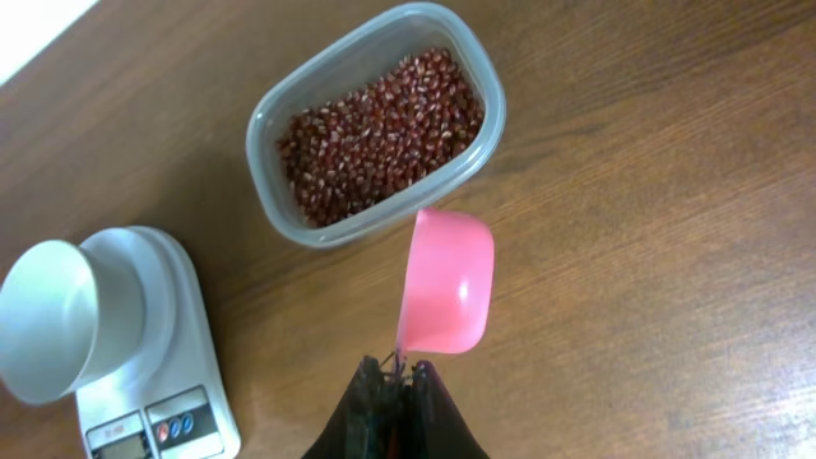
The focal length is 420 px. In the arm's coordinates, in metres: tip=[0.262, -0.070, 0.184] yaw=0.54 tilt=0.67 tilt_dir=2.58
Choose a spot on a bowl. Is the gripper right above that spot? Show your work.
Bowl: at (417, 26)
Spot straight below the gripper: (503, 327)
Error right in the image ≈ -0.038 m
Error up in the image ≈ 0.182 m
Image right, in the arm's axes = (cos(yaw), sin(yaw)) = (cos(0.54), sin(0.54)) = (0.858, 0.514)
Image up, in the arm's axes = (-sin(yaw), cos(yaw)) = (-0.514, 0.858)
Move = error right × image right + error up × image up = -0.038 × (0.858, 0.514) + 0.182 × (-0.514, 0.858) = (-0.126, 0.137) m
Goal = tip + move = (0.262, -0.070) + (-0.126, 0.137) = (0.136, 0.067) m
Length of the move = √((-0.126)² + 0.137²) = 0.186 m
Lined up (within 0.02 m)? 0.186 ≥ 0.02, so no
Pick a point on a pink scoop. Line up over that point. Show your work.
Pink scoop: at (449, 276)
Spot straight below the gripper: (503, 327)
Error right in the image ≈ 0.010 m, after correcting for the viewing angle (in raw pixels, the point is left of the landing spot)
Error up in the image ≈ 0.024 m
Image right, in the arm's axes = (cos(yaw), sin(yaw)) = (cos(0.54), sin(0.54)) = (0.858, 0.514)
Image up, in the arm's axes = (-sin(yaw), cos(yaw)) = (-0.514, 0.858)
Move = error right × image right + error up × image up = 0.010 × (0.858, 0.514) + 0.024 × (-0.514, 0.858) = (-0.004, 0.026) m
Goal = tip + move = (0.262, -0.070) + (-0.004, 0.026) = (0.258, -0.044) m
Length of the move = √((-0.004)² + 0.026²) = 0.026 m
Lined up to begin with (within 0.02 m)? 0.026 ≥ 0.02, so no
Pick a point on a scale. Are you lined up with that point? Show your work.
Scale: at (154, 412)
Spot straight below the gripper: (503, 327)
Error right in the image ≈ -0.284 m
Error up in the image ≈ -0.078 m
Image right, in the arm's axes = (cos(yaw), sin(yaw)) = (cos(0.54), sin(0.54)) = (0.858, 0.514)
Image up, in the arm's axes = (-sin(yaw), cos(yaw)) = (-0.514, 0.858)
Move = error right × image right + error up × image up = -0.284 × (0.858, 0.514) + (-0.078) × (-0.514, 0.858) = (-0.204, -0.213) m
Goal = tip + move = (0.262, -0.070) + (-0.204, -0.213) = (0.058, -0.283) m
Length of the move = √((-0.204)² + (-0.213)²) = 0.295 m
Lined up (within 0.02 m)? 0.295 ≥ 0.02, so no
